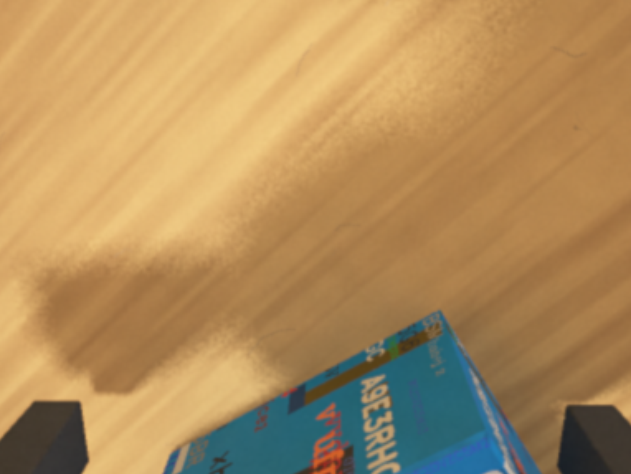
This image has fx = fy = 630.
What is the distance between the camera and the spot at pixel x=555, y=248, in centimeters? 13.3 cm.
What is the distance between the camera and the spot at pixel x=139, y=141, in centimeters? 12.8 cm.
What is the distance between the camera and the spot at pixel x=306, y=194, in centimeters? 13.1 cm.
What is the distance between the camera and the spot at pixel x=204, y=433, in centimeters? 15.0 cm.
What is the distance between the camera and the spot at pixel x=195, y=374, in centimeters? 14.5 cm.
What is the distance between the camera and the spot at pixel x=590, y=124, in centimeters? 12.5 cm.
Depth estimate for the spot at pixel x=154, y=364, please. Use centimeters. 14.5 cm.
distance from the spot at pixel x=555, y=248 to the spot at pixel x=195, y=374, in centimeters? 8.5 cm.
